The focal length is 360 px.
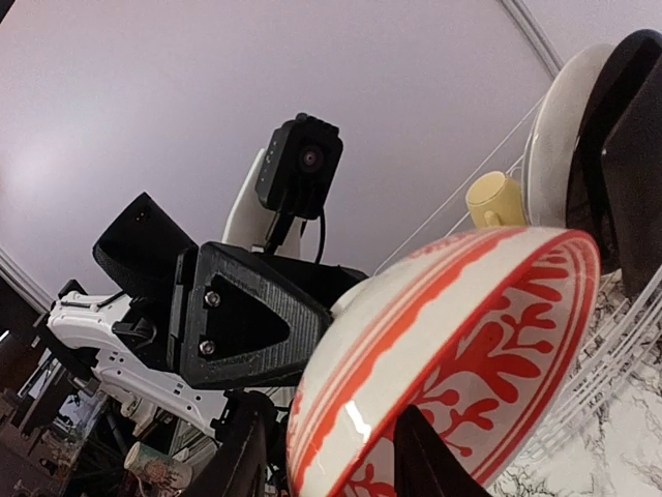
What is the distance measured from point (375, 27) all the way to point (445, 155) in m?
0.242

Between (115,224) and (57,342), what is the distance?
30.0 cm

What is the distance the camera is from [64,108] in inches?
18.34

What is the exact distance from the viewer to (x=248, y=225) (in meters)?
0.197

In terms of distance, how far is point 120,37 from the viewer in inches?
17.39

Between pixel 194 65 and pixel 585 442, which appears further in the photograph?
pixel 194 65

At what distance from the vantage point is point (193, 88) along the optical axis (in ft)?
1.606

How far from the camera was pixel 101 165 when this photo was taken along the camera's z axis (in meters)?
0.510

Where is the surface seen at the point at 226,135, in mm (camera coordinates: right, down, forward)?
(-148, -170, 520)

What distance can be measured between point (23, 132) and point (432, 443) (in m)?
0.734

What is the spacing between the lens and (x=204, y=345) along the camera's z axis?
0.472 feet

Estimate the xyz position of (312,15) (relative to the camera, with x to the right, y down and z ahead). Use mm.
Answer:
(-14, -351, 467)

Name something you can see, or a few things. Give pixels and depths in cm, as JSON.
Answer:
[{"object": "yellow mug", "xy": [497, 199], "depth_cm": 34.4}]

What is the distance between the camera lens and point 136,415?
1094 mm

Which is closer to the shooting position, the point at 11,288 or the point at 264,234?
the point at 264,234

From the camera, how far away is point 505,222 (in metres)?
0.347

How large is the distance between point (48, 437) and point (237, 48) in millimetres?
3306

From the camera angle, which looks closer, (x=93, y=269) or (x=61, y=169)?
(x=61, y=169)
